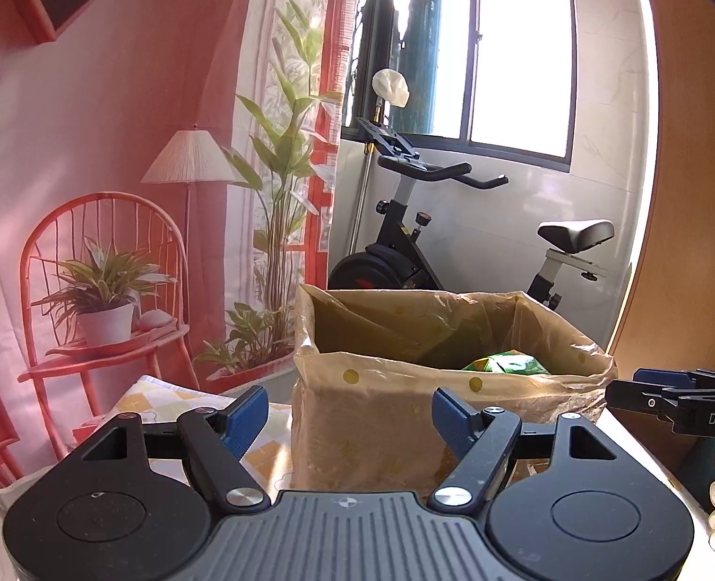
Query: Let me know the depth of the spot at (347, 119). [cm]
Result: 159.9 centimeters
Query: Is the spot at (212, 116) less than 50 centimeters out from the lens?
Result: no
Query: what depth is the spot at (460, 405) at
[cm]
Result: 11.2 centimeters
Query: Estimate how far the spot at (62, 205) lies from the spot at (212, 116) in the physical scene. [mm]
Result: 379 millimeters
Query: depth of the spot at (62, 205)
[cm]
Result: 48.1 centimeters
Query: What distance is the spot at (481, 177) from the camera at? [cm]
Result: 125.2 centimeters
